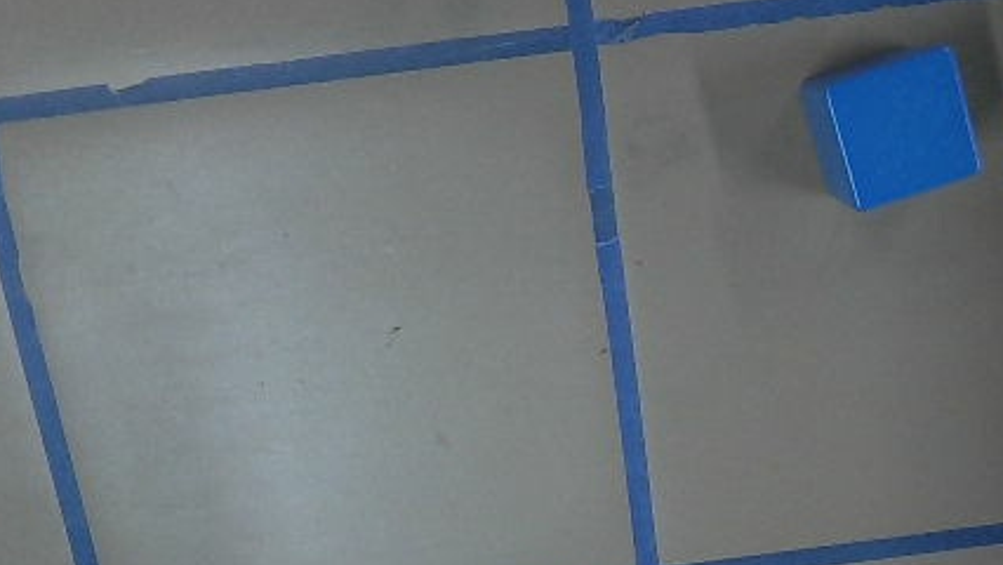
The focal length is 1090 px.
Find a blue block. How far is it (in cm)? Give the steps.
Pixel: (893, 130)
Endpoints: (875, 64), (908, 196)
Span in the image = √((908 - 875)² + (196 - 64)²) = 136 px
True span ≈ 5.0 cm
Depth = focal length · true span / span in the image = 1090 · 5.0 / 136 = 40.1 cm
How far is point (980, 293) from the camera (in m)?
0.470
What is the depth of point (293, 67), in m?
0.437
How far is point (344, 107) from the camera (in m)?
0.441
